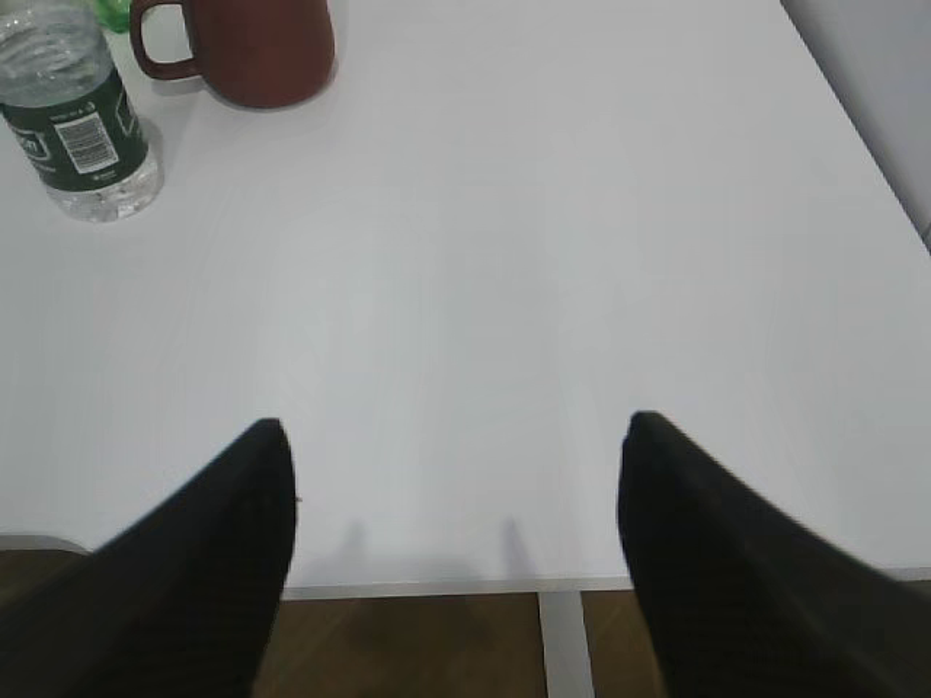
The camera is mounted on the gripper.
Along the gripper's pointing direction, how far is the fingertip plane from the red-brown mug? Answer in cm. 31.3
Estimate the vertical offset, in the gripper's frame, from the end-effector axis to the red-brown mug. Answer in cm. up 4.6
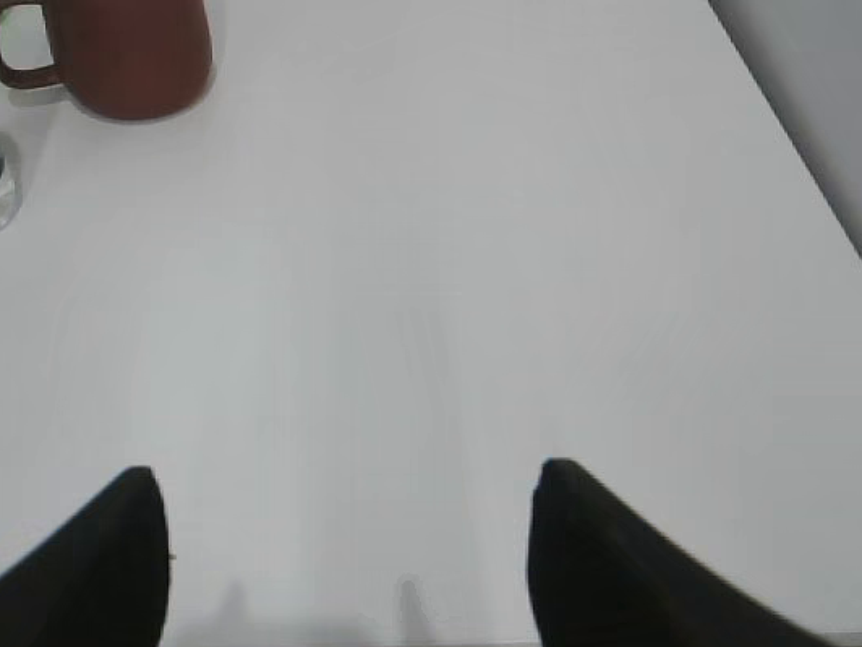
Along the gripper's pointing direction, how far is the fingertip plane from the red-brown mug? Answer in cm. 31.3
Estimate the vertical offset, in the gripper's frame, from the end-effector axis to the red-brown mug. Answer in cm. up 4.6
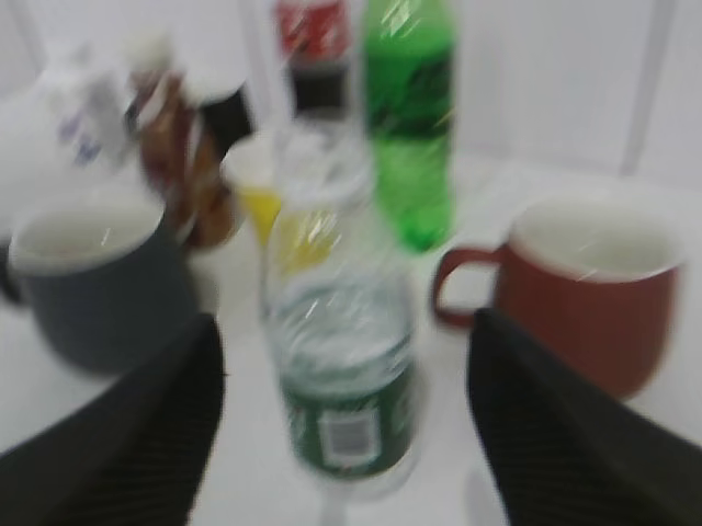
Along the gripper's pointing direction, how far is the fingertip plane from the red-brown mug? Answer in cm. 7.7
